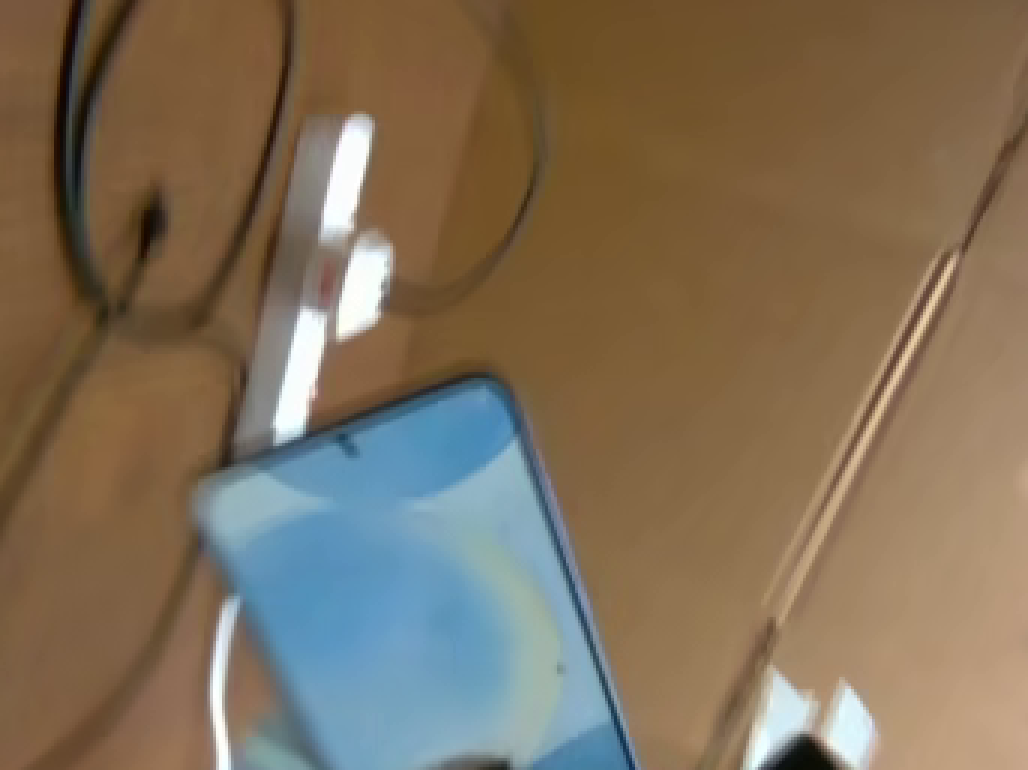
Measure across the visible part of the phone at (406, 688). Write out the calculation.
Physical size: about 7.9 cm
Opposite edges: (298, 730), (589, 620)
Size in pixels = sqrt((589 - 298)^2 + (730 - 620)^2) = 311 px
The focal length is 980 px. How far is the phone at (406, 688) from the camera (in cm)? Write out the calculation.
Depth = focal length * physical size / size in pixels = 980 * 7.9 / 311 = 24.9 cm
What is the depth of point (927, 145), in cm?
81.1
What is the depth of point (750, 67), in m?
0.82
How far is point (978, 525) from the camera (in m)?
0.90
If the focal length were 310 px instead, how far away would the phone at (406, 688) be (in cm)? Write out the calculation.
Depth = focal length * physical size / size in pixels = 310 * 7.9 / 311 = 7.9 cm
